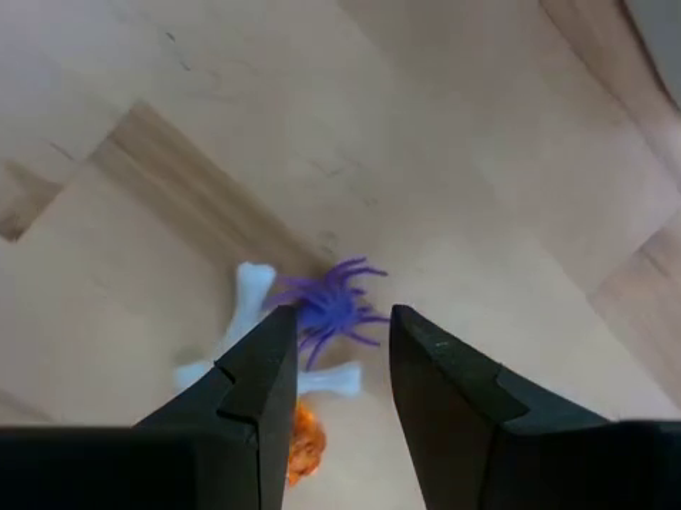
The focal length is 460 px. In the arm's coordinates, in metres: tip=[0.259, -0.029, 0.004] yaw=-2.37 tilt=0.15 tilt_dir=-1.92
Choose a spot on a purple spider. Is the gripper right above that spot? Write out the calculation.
Purple spider: at (326, 298)
Going straight down, the gripper lands at: (341, 309)
Error right in the image ≈ -0.004 m
Error up in the image ≈ 0.003 m
Image right, in the arm's axes = (cos(yaw), sin(yaw)) = (cos(-2.37), sin(-2.37)) = (-0.717, -0.697)
Image up, in the arm's axes = (-sin(yaw), cos(yaw)) = (0.697, -0.717)
Move = error right × image right + error up × image up = -0.004 × (-0.717, -0.697) + 0.003 × (0.697, -0.717) = (0.005, 0.001) m
New position = tip + move = (0.259, -0.029) + (0.005, 0.001) = (0.264, -0.028) m
Length of the move = √(0.005² + 0.001²) = 0.005 m
Lined up (within 0.02 m)? 0.005 < 0.02, so yes
